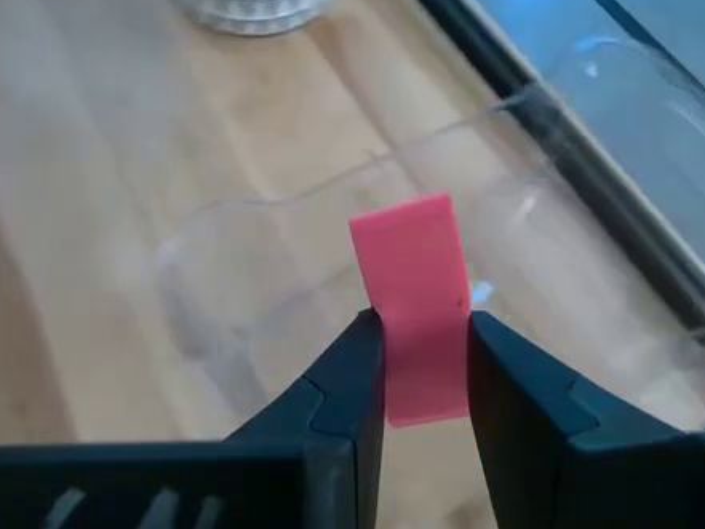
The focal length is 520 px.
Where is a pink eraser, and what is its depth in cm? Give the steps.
Pixel: (408, 245)
Opposite edges: (399, 205), (441, 419)
Span in pixels = √((441 - 399)² + (419 - 205)²) = 218 px
Real span ≈ 4.5 cm
Distance = focal length · real span / span in pixels = 520 · 4.5 / 218 = 10.7 cm
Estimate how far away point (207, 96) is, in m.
0.361
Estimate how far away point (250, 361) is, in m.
0.281
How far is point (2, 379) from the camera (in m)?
0.261
